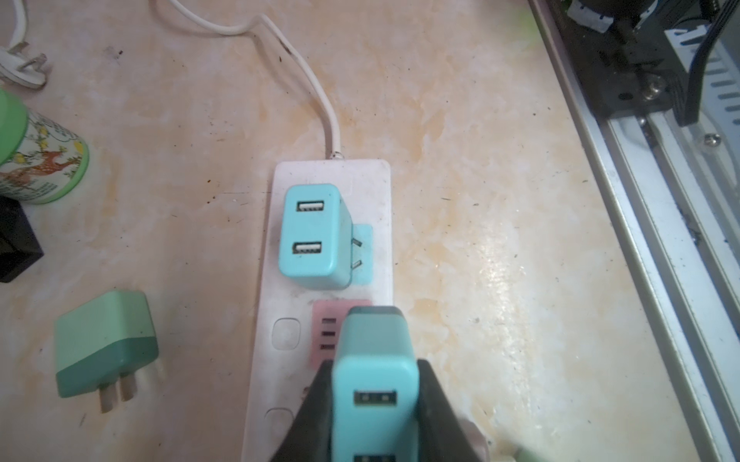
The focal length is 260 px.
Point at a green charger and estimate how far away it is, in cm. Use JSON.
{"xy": [104, 334], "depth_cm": 15.3}
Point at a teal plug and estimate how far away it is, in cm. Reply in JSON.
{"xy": [376, 369], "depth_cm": 7.4}
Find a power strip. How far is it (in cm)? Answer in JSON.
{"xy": [283, 372], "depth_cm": 13.9}
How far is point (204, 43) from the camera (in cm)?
24.7
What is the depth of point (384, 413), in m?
0.074
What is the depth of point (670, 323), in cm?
16.2
